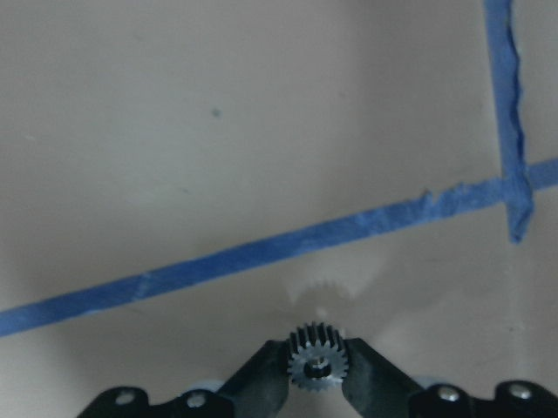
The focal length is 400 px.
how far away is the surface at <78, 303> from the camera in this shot ~15.1 cm
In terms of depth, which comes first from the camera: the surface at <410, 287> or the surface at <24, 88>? the surface at <24, 88>
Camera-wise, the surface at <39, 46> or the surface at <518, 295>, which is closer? the surface at <39, 46>
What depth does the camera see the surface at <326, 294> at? ~15.3 cm
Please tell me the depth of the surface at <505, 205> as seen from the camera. ~14.5 cm
